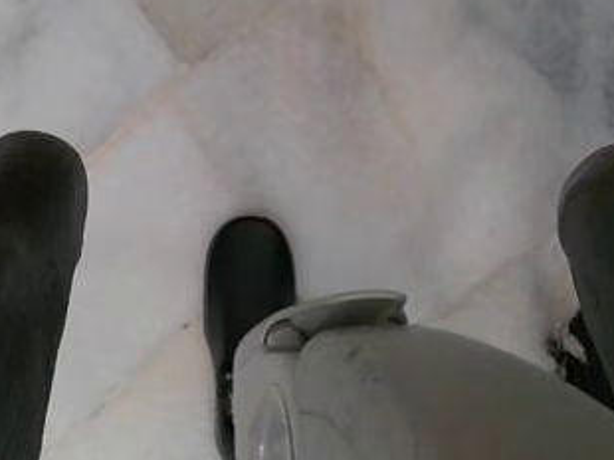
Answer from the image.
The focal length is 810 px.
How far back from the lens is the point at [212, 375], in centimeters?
Looks like 63.7 centimeters.
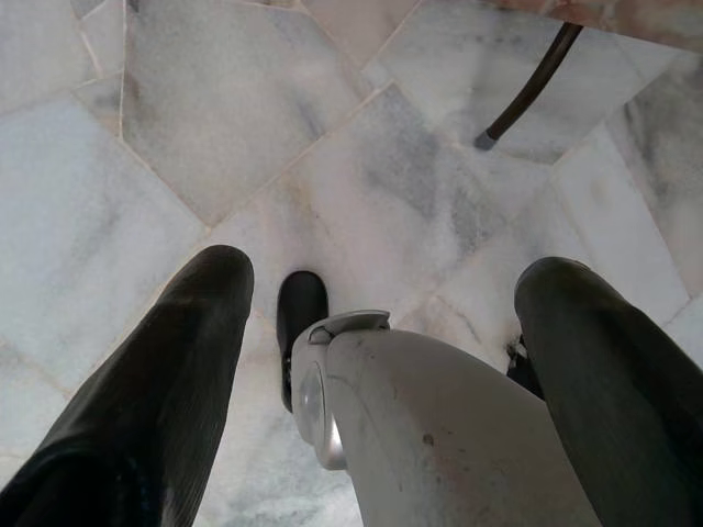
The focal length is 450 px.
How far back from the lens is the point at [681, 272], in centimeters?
Looks like 70.4 centimeters.
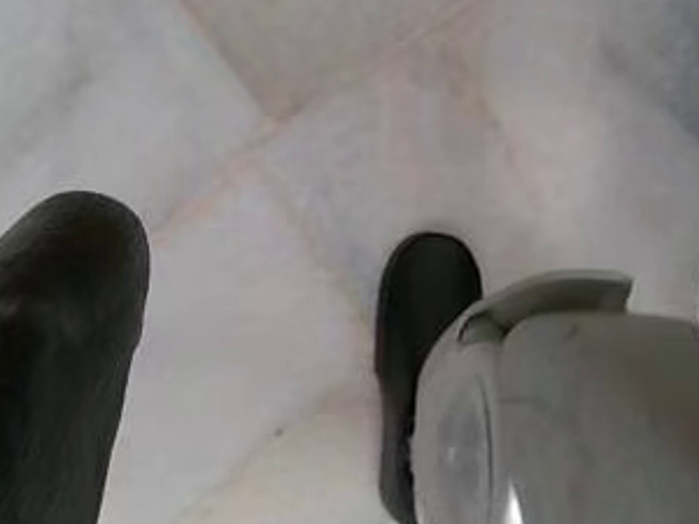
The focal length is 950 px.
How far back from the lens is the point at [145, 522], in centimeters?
Looks like 61.8 centimeters.
